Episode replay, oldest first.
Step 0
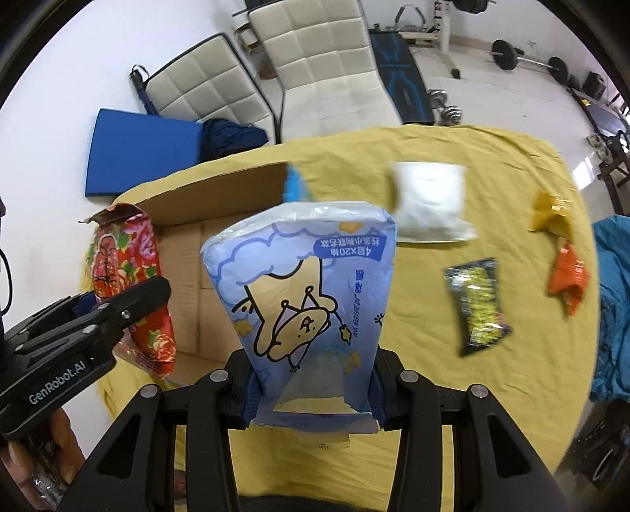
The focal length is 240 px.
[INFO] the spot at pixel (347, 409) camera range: 9.1 cm
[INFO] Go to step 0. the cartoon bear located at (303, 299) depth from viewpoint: 7.5 cm
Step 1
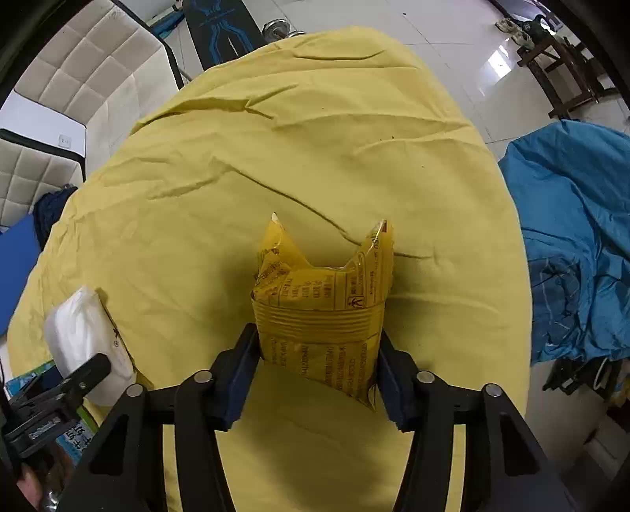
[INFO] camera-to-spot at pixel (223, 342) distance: 13.0 cm
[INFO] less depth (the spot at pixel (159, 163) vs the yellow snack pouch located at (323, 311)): the yellow snack pouch located at (323, 311)
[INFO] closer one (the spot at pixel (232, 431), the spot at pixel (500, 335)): the spot at pixel (500, 335)
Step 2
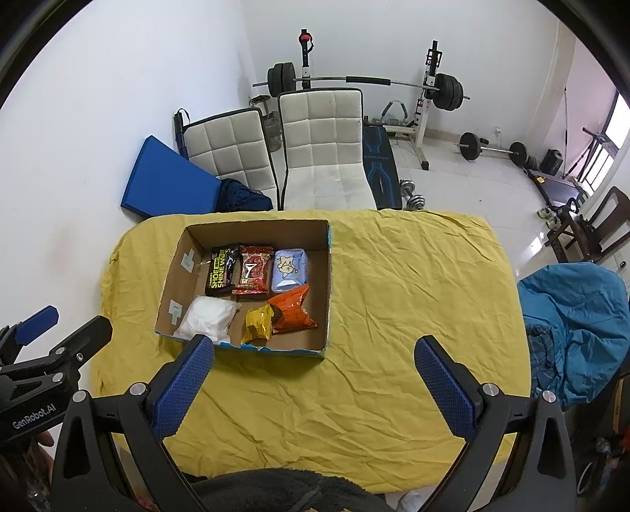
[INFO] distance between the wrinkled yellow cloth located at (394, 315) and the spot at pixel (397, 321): 1.4 cm
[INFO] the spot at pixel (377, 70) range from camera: 139.9 cm
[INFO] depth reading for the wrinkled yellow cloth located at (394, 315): 46.4 cm
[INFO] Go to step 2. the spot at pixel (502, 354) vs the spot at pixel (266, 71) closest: the spot at pixel (502, 354)
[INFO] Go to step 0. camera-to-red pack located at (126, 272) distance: 11.8 cm
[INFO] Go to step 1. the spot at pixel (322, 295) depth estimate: 7.9 cm
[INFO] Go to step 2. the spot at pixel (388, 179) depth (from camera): 144.5 cm
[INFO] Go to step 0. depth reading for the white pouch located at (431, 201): 24.7 cm
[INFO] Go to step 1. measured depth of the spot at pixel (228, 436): 14.4 cm
